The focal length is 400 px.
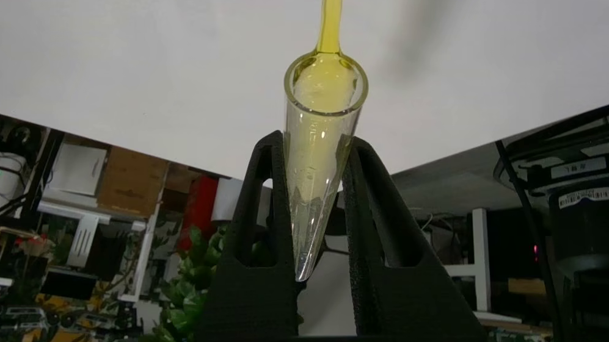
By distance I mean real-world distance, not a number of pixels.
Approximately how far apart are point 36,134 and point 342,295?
227.5cm

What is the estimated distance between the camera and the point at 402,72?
24.7cm

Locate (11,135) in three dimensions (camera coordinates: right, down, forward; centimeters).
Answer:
(-187.7, -22.6, 238.8)

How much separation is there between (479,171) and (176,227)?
2643 mm

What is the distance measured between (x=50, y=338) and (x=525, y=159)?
3.69 meters

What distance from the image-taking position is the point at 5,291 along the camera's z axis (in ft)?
7.07

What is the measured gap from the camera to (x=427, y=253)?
0.287 feet

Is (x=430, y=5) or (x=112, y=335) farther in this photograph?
(x=112, y=335)

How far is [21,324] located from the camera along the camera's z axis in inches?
86.76

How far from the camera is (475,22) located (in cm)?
20.0

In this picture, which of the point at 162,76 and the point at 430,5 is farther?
the point at 162,76

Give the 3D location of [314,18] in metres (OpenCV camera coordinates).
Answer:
(0.005, -0.082, 0.210)

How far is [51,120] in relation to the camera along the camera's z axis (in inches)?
15.19

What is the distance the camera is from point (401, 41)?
0.22 m

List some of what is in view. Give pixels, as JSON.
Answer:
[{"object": "tube", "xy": [321, 126]}]

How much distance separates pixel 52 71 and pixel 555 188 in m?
0.42

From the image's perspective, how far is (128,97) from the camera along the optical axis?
320mm
